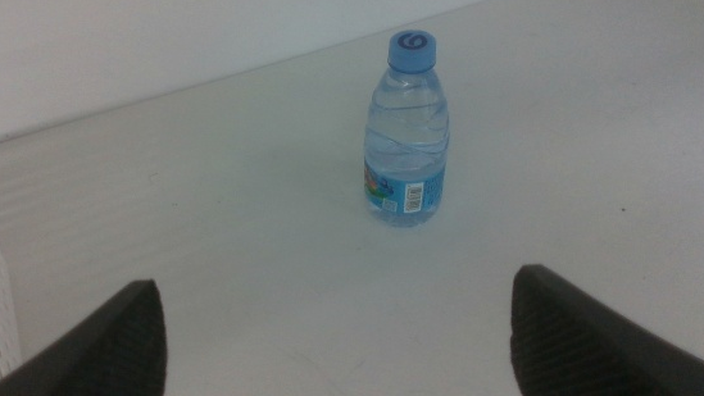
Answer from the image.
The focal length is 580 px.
[request] In which direction and by how much should the end effector translate sideways to align with the bottle @ 408,119? In metres, please.
[reply] 0.053 right
[request] After a 0.1 metres push forward along its pointing axis, is the end effector still shy of the bottle @ 408,119? (yes/no)
[reply] yes
